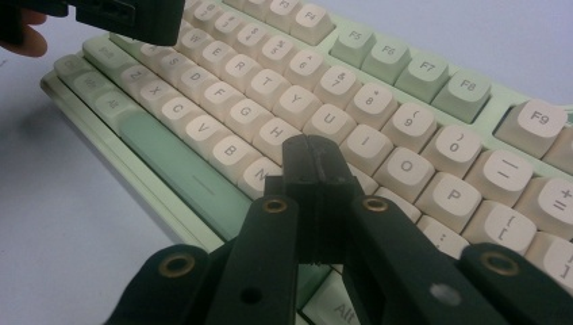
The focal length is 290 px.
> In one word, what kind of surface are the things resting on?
Table
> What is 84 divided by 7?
84 divided by 7 is 12.
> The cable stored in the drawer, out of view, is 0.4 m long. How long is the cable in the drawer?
The cable in the drawer is 0.4 m long.
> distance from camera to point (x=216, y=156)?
Roughly 12.4 centimeters.
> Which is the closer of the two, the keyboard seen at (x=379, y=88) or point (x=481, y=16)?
The keyboard seen at (x=379, y=88).
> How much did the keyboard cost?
I can't tell the keyboard's price from a photo.
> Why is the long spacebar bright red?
It's green, not red.
